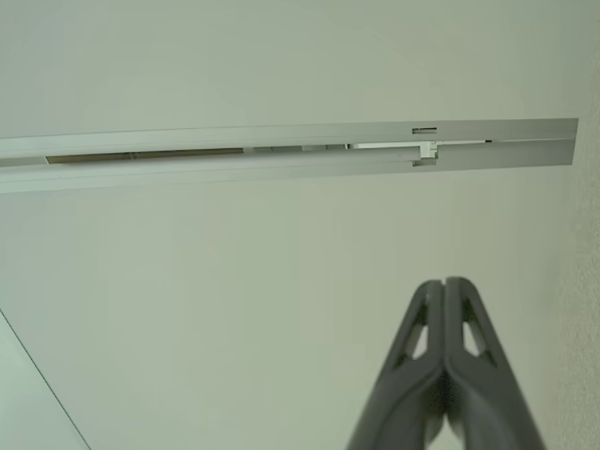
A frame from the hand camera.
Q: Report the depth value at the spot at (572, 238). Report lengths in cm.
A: 37.1
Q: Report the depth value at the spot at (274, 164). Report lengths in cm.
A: 76.9
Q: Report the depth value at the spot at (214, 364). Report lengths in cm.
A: 97.3
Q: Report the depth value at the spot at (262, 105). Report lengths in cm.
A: 73.6
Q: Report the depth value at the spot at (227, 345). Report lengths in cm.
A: 94.7
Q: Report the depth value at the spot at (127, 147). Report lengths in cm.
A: 78.9
